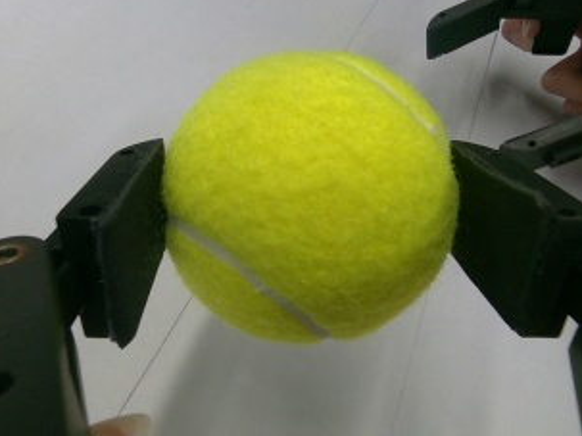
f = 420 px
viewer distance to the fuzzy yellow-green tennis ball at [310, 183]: 8 centimetres
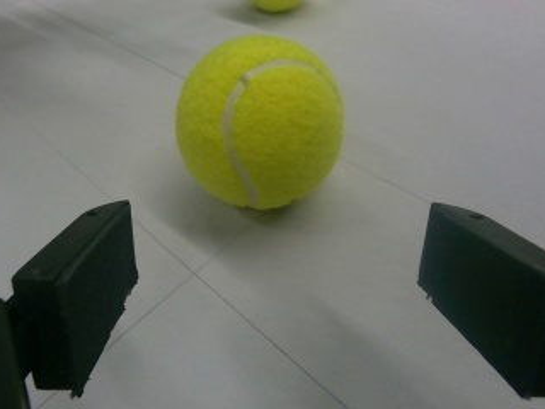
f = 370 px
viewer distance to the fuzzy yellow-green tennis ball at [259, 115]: 12 centimetres
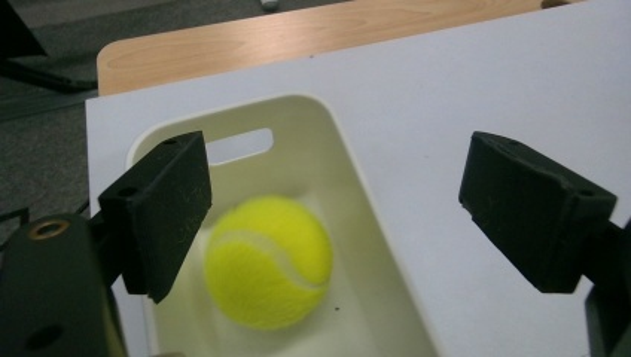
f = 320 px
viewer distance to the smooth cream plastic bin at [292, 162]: 21 centimetres
